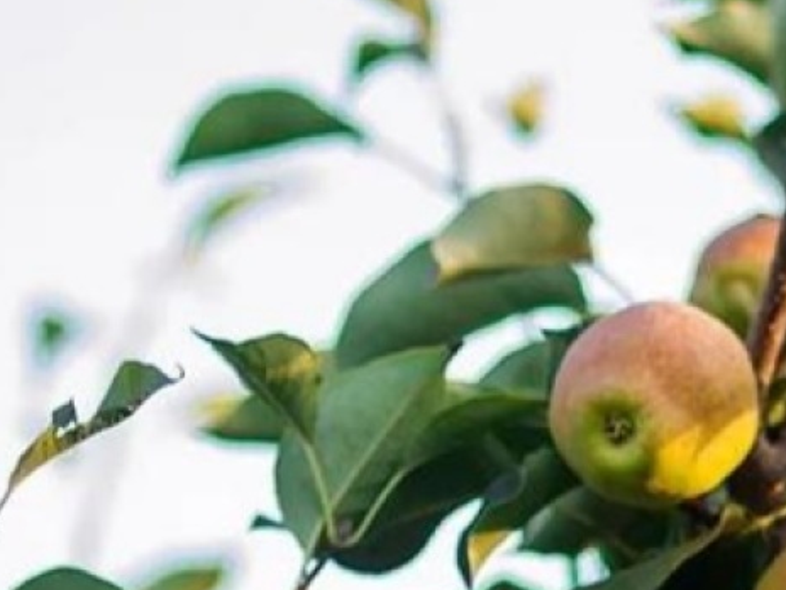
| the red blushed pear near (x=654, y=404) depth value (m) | 1.3 |
